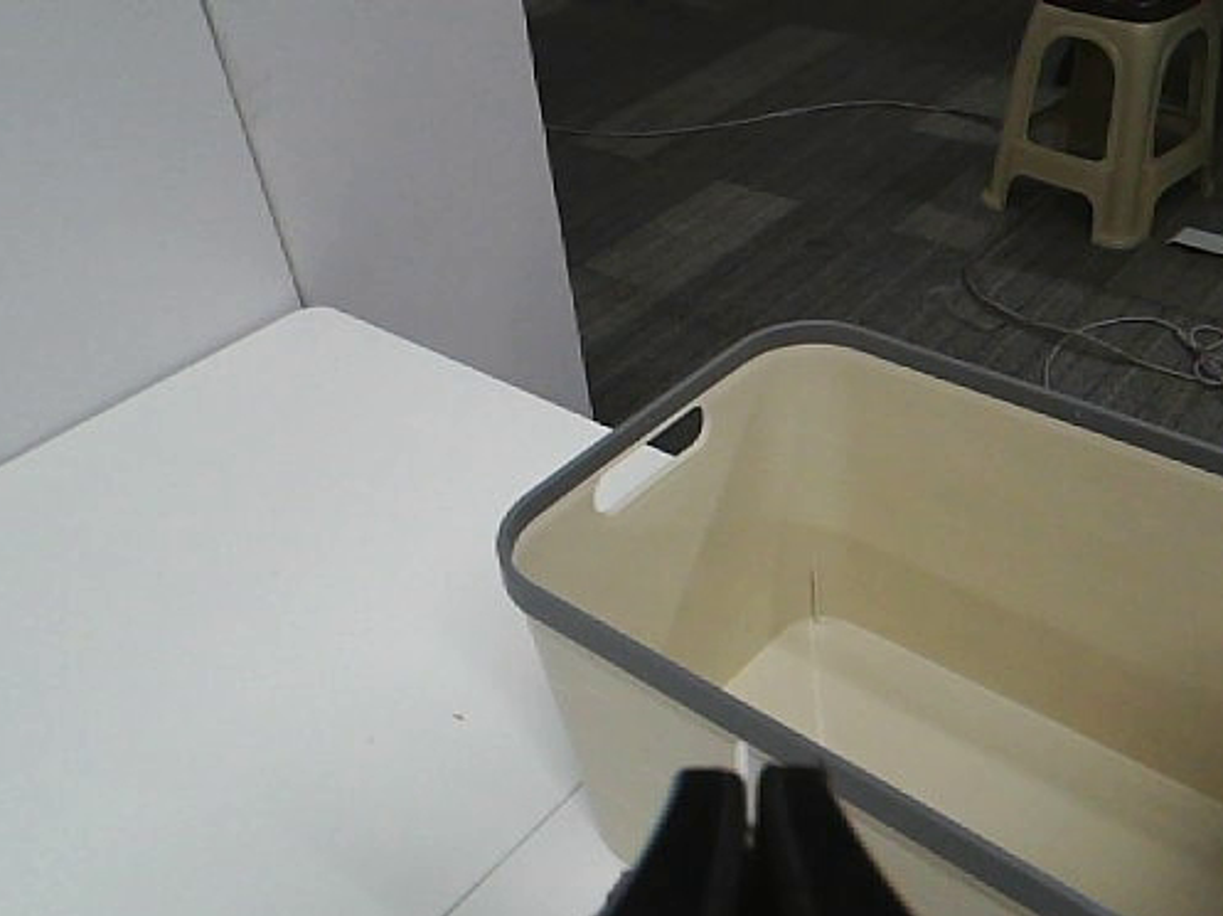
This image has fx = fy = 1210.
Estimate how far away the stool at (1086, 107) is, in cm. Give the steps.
Physical span ≈ 47.9 cm
Edges: (1009, 89), (1212, 137)
Span in the image = √((1212 − 1009)² + (137 − 89)²) = 209 px
Distance from the camera = focal length × physical span / span in the image = 1210 × 47.9 / 209 = 277.3 cm
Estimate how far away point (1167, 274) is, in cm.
256.5
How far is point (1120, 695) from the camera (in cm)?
67.0
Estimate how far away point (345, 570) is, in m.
0.86
